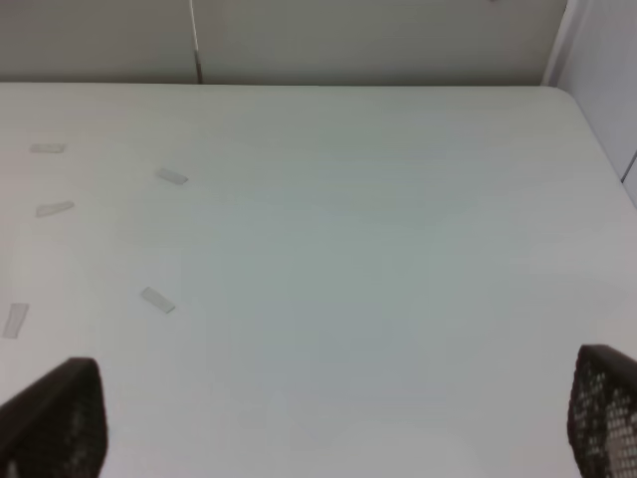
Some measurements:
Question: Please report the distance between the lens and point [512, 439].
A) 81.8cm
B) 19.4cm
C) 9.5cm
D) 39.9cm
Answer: D)

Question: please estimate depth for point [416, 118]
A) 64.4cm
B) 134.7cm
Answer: A)

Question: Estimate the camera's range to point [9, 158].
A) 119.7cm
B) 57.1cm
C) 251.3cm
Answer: B)

